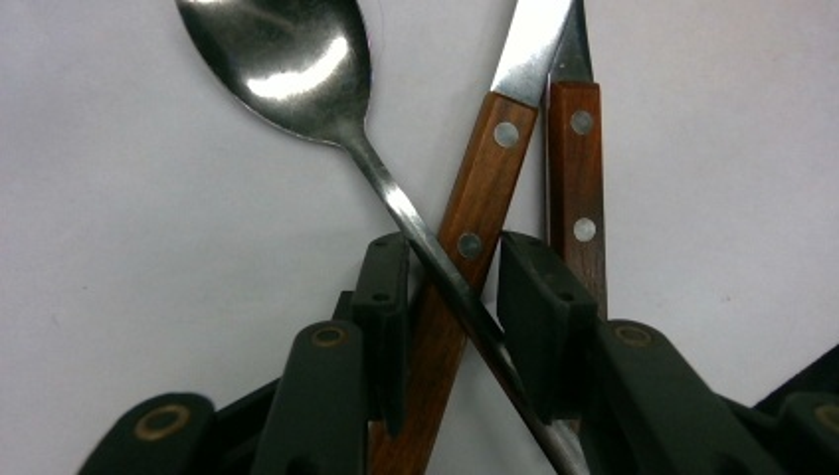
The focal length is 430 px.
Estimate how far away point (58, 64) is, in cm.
9.4
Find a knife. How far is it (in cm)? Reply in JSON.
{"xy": [572, 97], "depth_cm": 10.6}
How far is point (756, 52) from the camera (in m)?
0.124
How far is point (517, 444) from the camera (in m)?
0.118
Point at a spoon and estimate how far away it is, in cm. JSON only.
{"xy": [283, 50], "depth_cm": 9.8}
